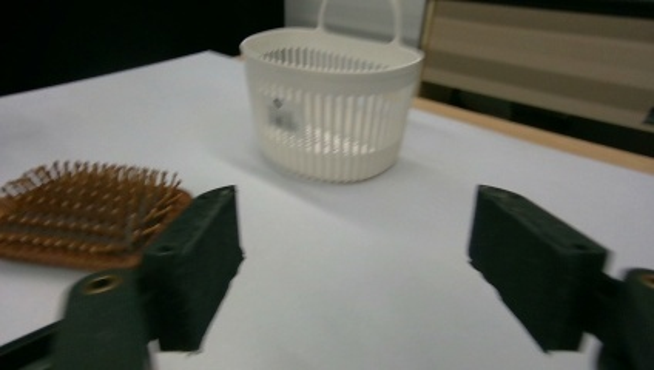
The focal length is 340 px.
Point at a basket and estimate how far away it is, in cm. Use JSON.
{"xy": [332, 100], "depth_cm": 24.7}
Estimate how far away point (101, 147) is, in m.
0.34
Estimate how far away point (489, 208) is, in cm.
8.7
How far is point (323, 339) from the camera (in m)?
0.18
